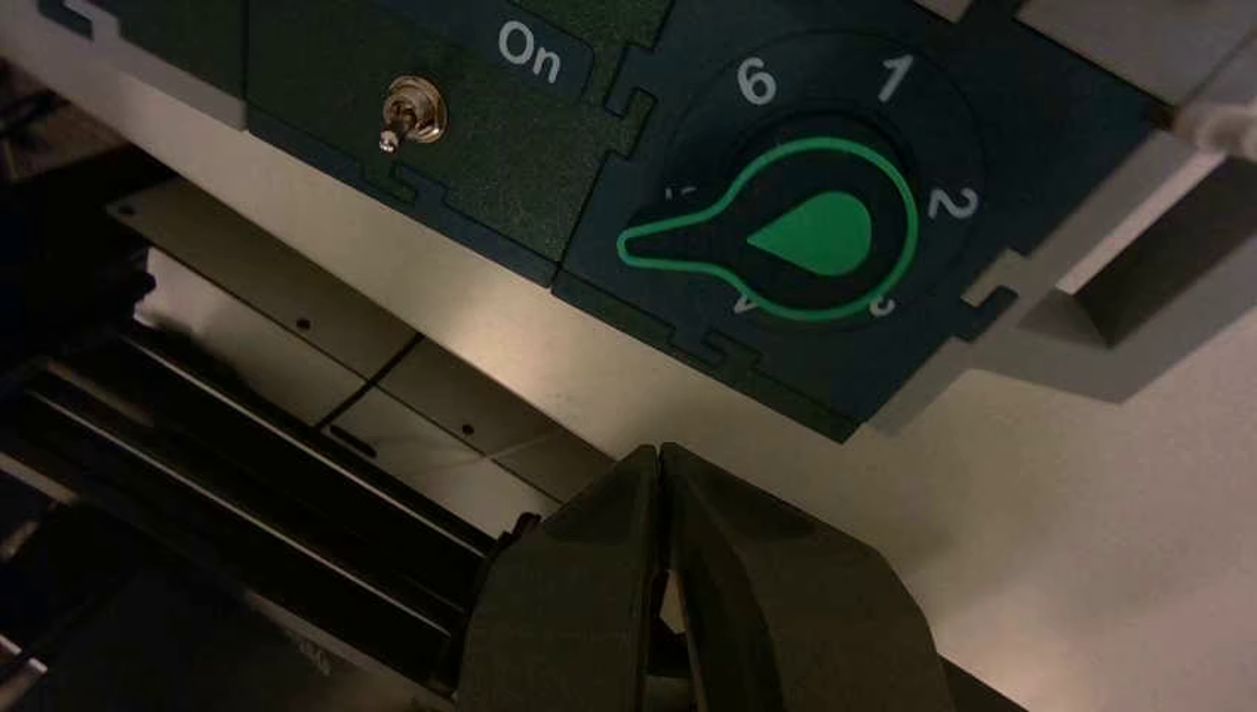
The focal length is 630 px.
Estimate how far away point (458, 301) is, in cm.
30.6
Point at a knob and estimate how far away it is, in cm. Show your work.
Location: (808, 239)
Edges: (632, 226), (918, 226)
Apparent size = 918 - 632 = 286 px
True size: about 6.1 cm
Distance from the camera = focal length * true size / apparent size = 630 * 6.1 / 286 = 13.4 cm
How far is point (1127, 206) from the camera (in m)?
0.135
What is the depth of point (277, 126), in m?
0.177
